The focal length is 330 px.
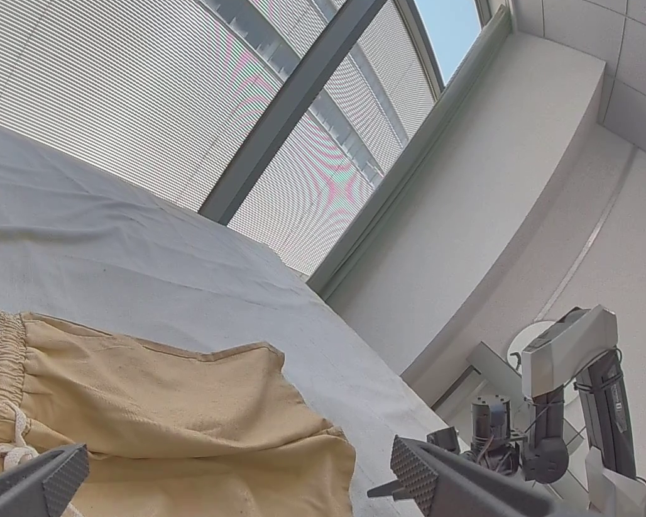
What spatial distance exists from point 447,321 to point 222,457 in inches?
81.32

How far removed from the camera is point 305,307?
1.164 meters

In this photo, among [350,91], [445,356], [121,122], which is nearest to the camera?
[121,122]

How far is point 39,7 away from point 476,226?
2.463m

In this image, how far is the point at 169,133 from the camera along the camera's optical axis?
1.208 meters

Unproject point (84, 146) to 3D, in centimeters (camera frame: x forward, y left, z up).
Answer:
(96.0, 85.0, 43.9)

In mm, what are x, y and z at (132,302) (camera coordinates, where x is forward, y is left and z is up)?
(429, 282, -65)

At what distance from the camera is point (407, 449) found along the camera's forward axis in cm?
9.3

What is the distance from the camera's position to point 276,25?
1.291 metres

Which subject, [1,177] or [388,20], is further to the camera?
[388,20]

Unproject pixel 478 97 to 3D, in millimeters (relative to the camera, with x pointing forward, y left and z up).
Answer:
(2307, -1205, 1186)

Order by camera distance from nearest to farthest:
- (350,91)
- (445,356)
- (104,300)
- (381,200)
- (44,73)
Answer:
(104,300), (44,73), (350,91), (381,200), (445,356)

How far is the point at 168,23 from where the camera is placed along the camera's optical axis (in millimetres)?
960

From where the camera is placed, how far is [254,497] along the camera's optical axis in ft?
0.938

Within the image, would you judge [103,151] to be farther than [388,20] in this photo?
No

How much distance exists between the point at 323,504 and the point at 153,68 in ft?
4.484

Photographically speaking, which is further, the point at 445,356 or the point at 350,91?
the point at 445,356

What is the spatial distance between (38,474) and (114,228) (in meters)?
0.690

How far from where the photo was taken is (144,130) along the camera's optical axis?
111.4cm

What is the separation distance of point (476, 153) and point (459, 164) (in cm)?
14.5

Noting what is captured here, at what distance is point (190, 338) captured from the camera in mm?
467

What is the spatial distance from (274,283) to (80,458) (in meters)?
1.105

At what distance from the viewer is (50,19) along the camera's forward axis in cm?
64.8
